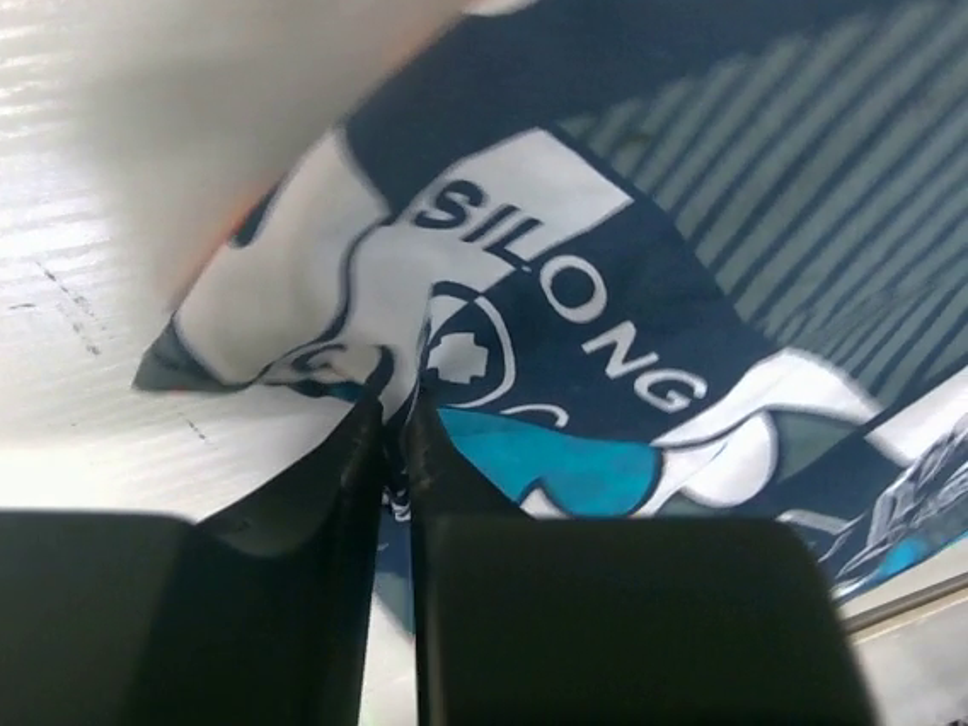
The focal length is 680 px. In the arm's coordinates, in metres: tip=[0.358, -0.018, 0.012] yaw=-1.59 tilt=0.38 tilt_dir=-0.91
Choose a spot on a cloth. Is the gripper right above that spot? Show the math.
Cloth: at (648, 215)
Going straight down, the gripper lands at: (396, 398)
Error right in the image ≈ 0.048 m
Error up in the image ≈ 0.043 m
Image right, in the arm's axes = (cos(yaw), sin(yaw)) = (cos(-1.59), sin(-1.59)) = (-0.019, -1.000)
Image up, in the arm's axes = (-sin(yaw), cos(yaw)) = (1.000, -0.019)
Move = error right × image right + error up × image up = 0.048 × (-0.019, -1.000) + 0.043 × (1.000, -0.019) = (0.042, -0.049) m
Goal = tip + move = (0.358, -0.018) + (0.042, -0.049) = (0.400, -0.067) m
Distance to move = √(0.042² + (-0.049)²) = 0.065 m
Lined up (within 0.02 m)? 0.065 ≥ 0.02, so no
